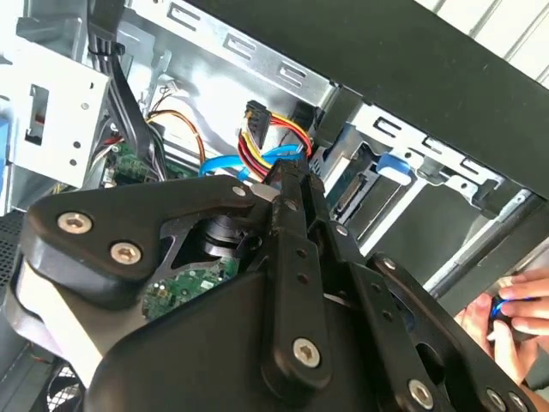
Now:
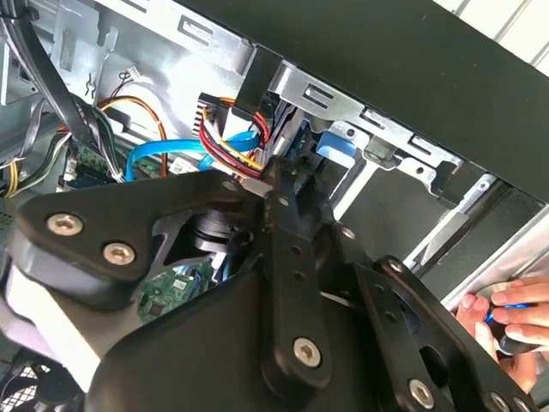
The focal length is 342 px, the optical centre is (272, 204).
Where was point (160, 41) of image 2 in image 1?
[198, 56]
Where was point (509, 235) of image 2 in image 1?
[539, 241]
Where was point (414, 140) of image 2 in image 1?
[465, 162]
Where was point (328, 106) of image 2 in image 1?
[396, 135]
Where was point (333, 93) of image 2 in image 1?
[401, 126]
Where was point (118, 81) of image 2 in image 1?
[159, 95]
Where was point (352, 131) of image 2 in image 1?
[409, 154]
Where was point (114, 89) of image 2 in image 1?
[155, 103]
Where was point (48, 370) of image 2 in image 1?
hidden
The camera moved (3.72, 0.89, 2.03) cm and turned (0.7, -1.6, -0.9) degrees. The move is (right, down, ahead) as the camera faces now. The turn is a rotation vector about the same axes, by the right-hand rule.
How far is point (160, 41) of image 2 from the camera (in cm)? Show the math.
Same point in image 1: (198, 56)
Lens distortion: small
With the camera's turn undone = (198, 56) rotated by (-0.7, 1.6, 0.9) degrees = (211, 61)
Disparity in x = 211 - 160 = 51 px
Pixels from centre = 211 - 272 = -61 px
Depth = (focal length · move right - pixels from centre · move ahead) / disparity = (342 · 3.72 - (-61) · 2.03) / 51 = (1272.24 - (-123.83)) / 51 = 1396.07 / 51 = 27.4 cm
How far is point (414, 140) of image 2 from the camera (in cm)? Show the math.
Same point in image 1: (465, 162)
Lens distortion: small
With the camera's turn undone = (465, 162) rotated by (-0.7, 1.6, 0.9) degrees = (478, 169)
Disparity in x = 478 - 414 = 64 px
Pixels from centre = 478 - 272 = 206 px
Depth = (focal length · move right - pixels from centre · move ahead) / disparity = (342 · 3.72 - 206 · 2.03) / 64 = (1272.24 - 418.18) / 64 = 854.06 / 64 = 13.3 cm
